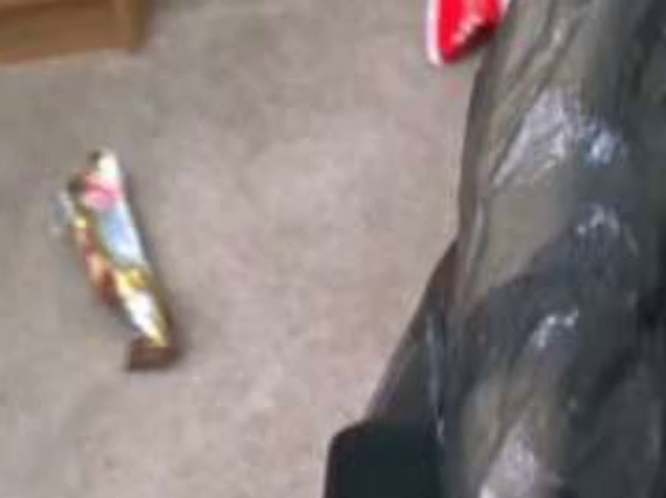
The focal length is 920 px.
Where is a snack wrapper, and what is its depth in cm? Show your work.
Position in the image: (97, 209)
Opposite edges: (84, 167), (148, 368)
Apparent size = sqrt((148 - 84)**2 + (368 - 167)**2) = 211 px
Physical size ~ 17.6 cm
Distance = focal length * physical size / apparent size = 920 * 17.6 / 211 = 76.7 cm
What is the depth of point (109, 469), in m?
0.677
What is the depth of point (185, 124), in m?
0.896
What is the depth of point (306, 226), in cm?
79.7
